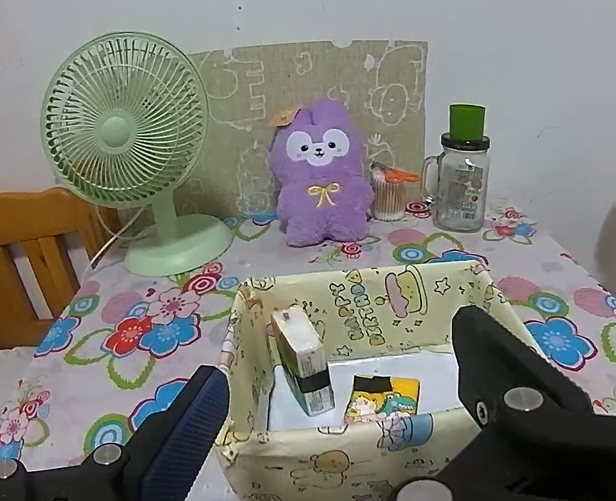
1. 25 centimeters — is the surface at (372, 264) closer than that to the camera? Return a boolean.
false
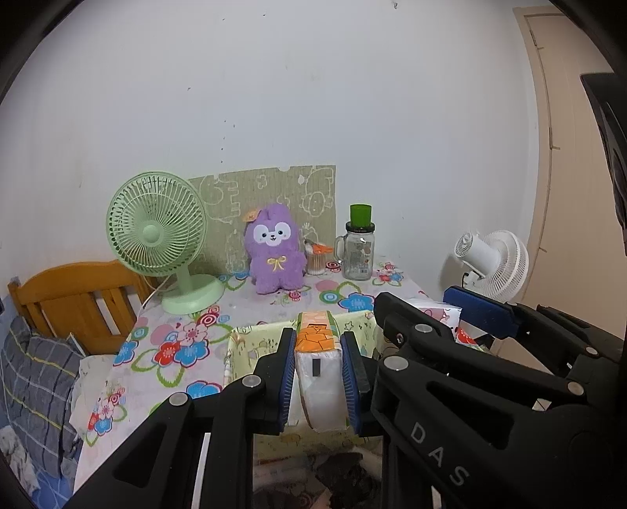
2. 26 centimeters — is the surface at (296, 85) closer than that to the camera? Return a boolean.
false
